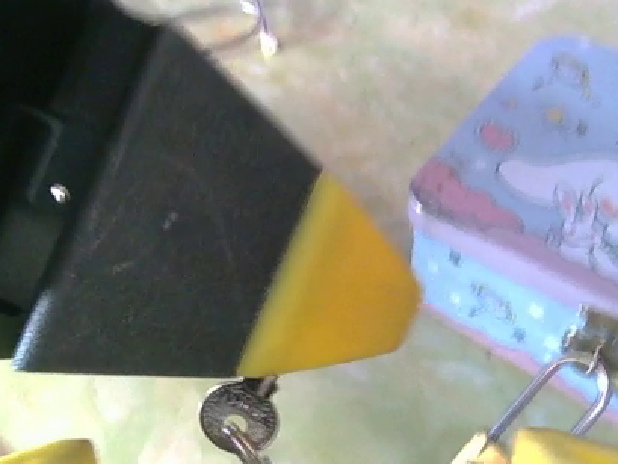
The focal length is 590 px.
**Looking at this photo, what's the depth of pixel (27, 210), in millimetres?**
95 millimetres

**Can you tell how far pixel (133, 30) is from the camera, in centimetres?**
9.3 centimetres

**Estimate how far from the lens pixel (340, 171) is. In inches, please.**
13.6 inches

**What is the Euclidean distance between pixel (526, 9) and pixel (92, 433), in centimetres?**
39.0 centimetres

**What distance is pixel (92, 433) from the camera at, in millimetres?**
261 millimetres

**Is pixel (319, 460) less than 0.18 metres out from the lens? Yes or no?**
No

